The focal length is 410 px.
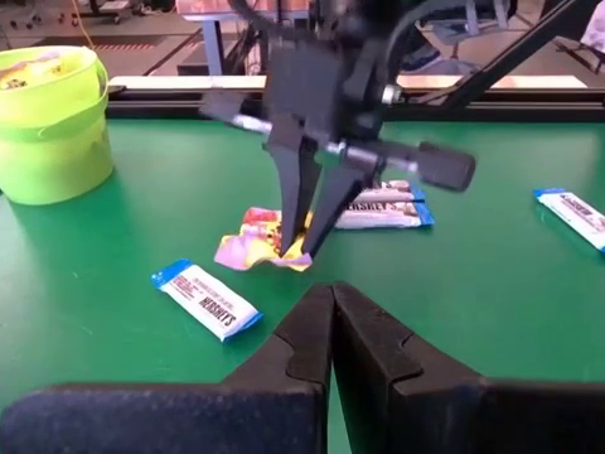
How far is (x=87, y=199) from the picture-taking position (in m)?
0.400

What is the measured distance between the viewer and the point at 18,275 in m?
0.316

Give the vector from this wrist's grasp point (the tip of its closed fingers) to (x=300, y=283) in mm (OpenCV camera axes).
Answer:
(-10, 21, 192)

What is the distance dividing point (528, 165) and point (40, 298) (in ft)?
1.512

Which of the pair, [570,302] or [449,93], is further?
[449,93]

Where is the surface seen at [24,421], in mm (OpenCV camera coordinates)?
(-24, 17, 35)

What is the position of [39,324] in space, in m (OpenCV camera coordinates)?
(-0.182, 0.068, 0.278)

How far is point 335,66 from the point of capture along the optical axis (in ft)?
0.698

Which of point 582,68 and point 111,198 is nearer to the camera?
point 111,198

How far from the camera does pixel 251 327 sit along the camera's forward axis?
0.270m

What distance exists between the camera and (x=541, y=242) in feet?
1.075

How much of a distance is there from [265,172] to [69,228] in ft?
0.634

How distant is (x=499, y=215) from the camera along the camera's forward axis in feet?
1.175

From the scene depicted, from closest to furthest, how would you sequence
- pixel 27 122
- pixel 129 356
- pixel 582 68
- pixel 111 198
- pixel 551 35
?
pixel 129 356, pixel 27 122, pixel 111 198, pixel 551 35, pixel 582 68

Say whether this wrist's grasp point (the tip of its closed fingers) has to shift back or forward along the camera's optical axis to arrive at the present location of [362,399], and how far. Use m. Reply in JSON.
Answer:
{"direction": "back", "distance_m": 0.036}

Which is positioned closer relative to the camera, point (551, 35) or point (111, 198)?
point (111, 198)

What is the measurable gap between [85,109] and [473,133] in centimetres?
41.8

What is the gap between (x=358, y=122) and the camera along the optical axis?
0.246m

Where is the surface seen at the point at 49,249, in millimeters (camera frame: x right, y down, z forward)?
(-216, 19, 342)

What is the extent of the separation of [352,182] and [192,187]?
210 mm

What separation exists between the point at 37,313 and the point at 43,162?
15.1cm

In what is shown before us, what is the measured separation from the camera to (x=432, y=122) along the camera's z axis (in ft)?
1.683

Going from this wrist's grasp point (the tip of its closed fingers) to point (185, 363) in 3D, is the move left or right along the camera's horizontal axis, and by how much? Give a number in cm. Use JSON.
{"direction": "left", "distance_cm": 8.0}

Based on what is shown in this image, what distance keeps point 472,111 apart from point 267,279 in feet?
1.173

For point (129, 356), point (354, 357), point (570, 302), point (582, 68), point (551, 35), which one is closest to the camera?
point (354, 357)

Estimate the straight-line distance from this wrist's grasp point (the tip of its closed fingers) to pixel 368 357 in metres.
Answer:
0.041

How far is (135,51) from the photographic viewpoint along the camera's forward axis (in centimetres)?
383.3
